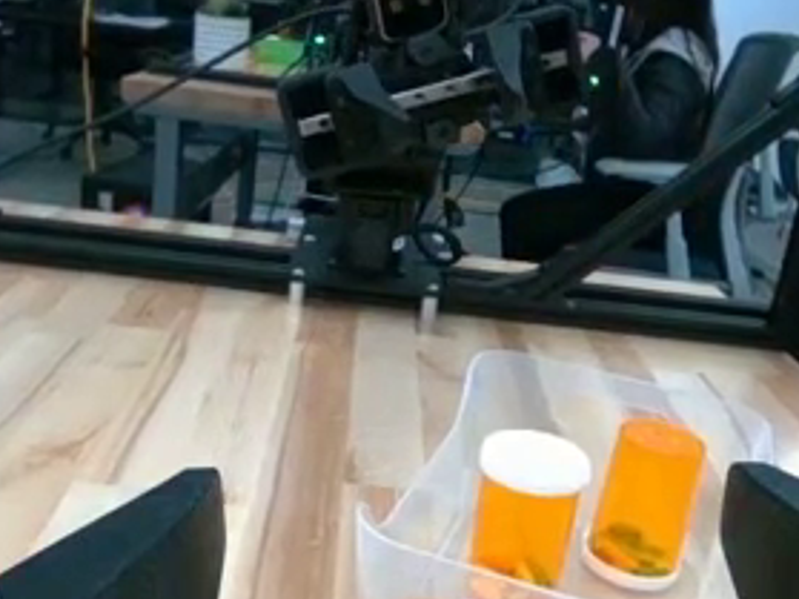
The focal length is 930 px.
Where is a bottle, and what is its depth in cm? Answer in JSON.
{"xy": [631, 543], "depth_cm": 42.8}
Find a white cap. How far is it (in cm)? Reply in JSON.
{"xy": [536, 462], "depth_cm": 38.6}
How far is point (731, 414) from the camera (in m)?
0.65
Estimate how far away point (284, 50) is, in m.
2.40
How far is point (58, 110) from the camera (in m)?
3.98
